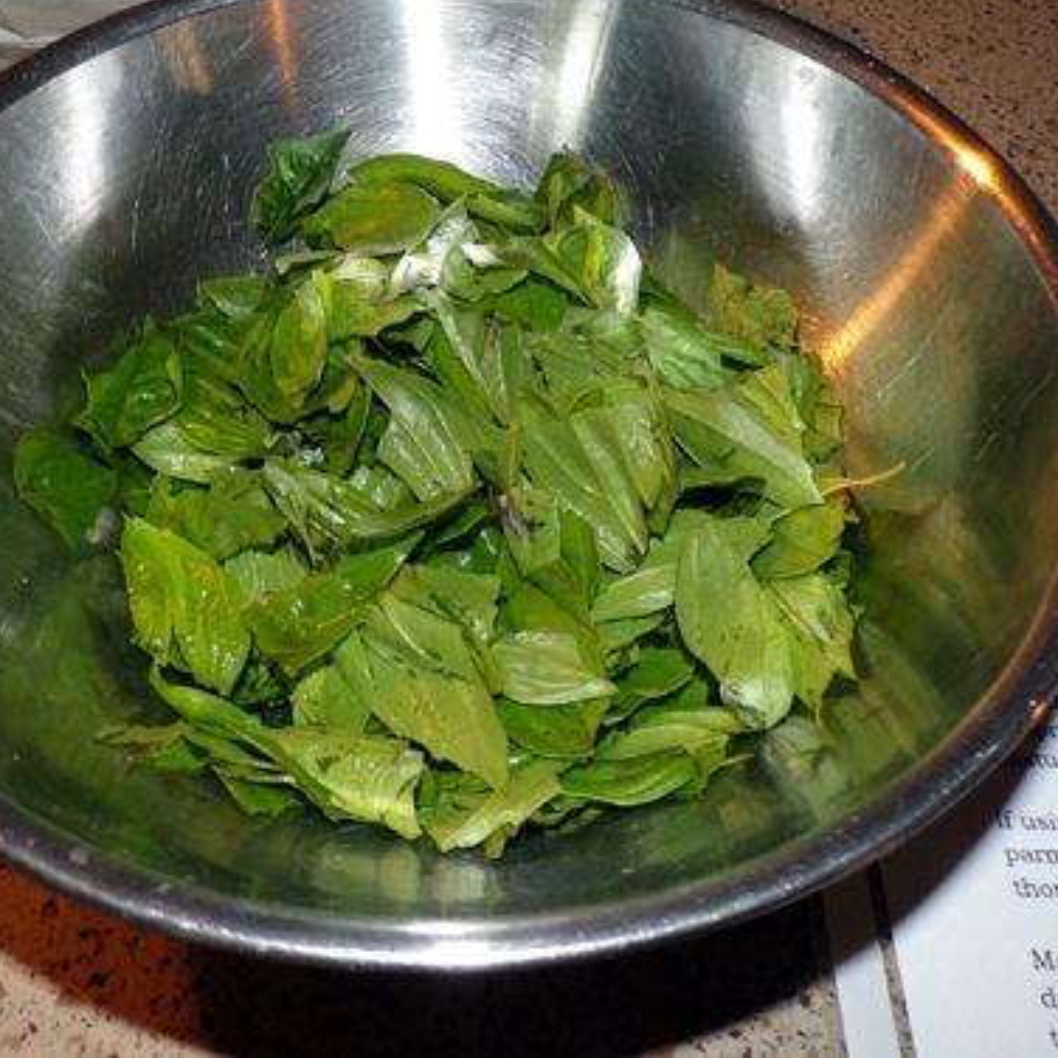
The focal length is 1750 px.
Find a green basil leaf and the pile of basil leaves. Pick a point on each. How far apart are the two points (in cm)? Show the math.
Green basil leaf: at (184, 606), depth ≈ 39.7 cm
Pile of basil leaves: at (460, 507), depth ≈ 40.6 cm
Difference in the image plane ≈ 6.6 cm
Depth difference = 40.6 - 39.7 = 0.9 cm
Straight-line distance = √(difference in the image plane² + depth difference²) = √(6.6² + 0.9²) = 6.7 cm
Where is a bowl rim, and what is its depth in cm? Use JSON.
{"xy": [361, 932], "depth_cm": 30.9}
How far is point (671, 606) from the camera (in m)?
0.399
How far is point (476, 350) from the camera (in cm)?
43.3
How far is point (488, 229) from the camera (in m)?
0.456
